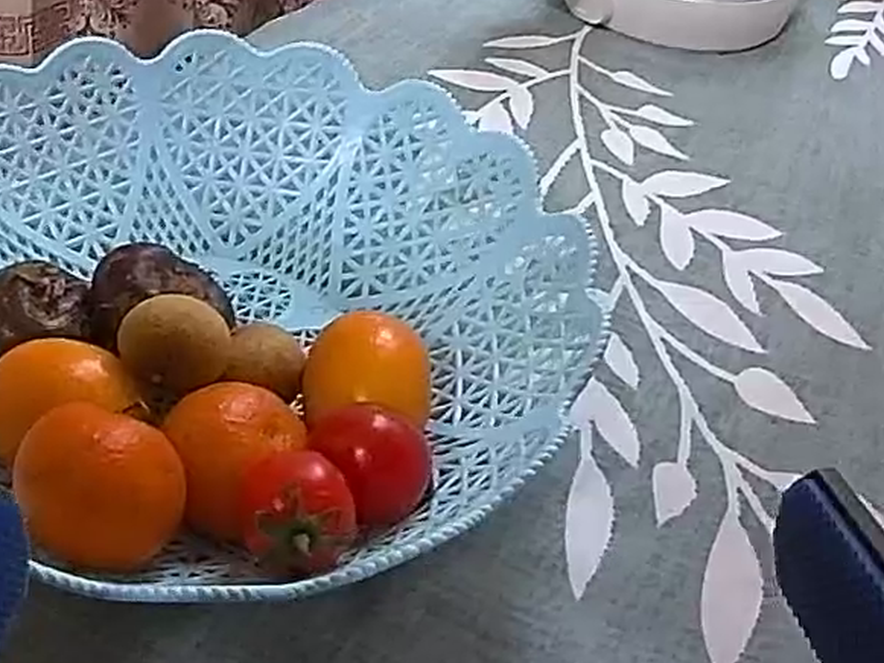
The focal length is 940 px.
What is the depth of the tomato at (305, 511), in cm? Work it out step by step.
Real size ≈ 2.4 cm
Edge pixels: (241, 518), (353, 506)
Apparent size = √((353 - 241)² + (518 - 506)²) = 113 px
Depth = focal length × real size / apparent size = 940 × 2.4 / 113 = 20.0 cm
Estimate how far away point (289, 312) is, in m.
0.301
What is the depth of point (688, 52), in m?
0.508
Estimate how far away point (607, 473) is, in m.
0.258
